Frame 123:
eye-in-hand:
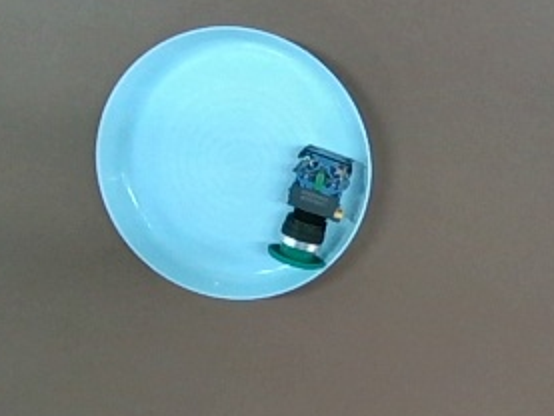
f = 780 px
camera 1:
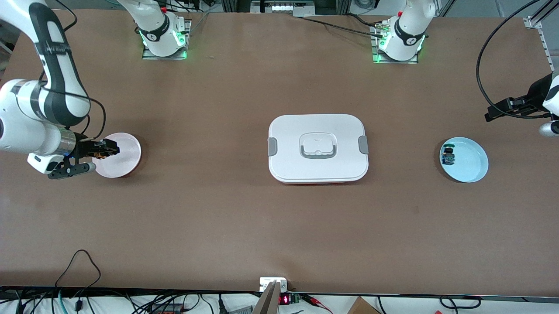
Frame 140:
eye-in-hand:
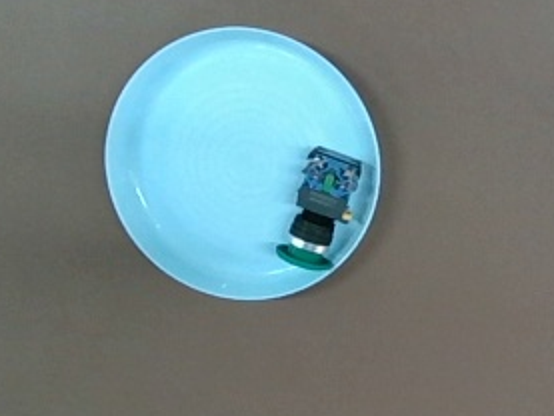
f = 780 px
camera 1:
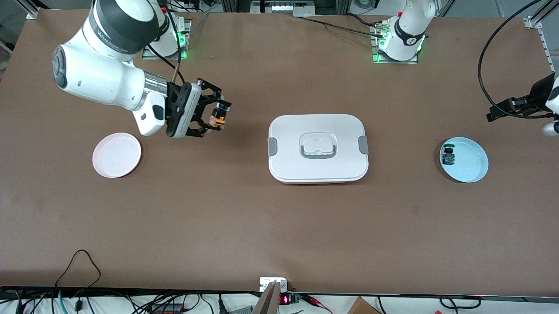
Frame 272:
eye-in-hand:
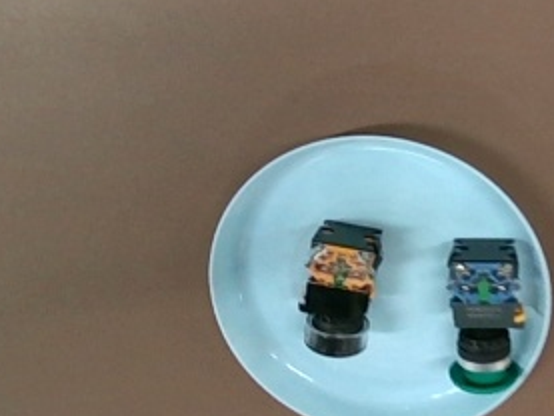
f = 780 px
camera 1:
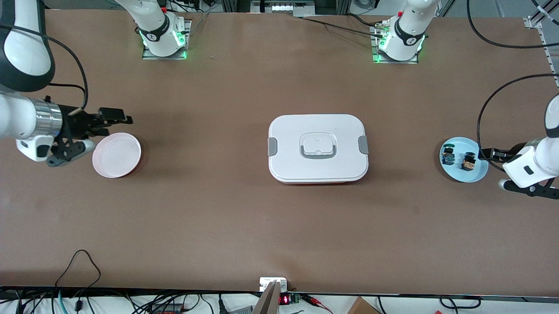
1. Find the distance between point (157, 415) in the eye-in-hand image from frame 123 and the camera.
59.9 cm.
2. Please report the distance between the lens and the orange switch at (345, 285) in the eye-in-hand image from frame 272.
39.6 cm.
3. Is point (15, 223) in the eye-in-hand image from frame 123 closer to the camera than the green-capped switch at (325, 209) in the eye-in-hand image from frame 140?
No.
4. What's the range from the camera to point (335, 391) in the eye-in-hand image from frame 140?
56.6 cm.
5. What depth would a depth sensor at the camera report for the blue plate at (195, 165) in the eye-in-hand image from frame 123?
54.8 cm.
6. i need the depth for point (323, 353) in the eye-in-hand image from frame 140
56.2 cm.
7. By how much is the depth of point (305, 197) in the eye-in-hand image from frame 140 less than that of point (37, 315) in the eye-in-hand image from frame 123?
9.2 cm.
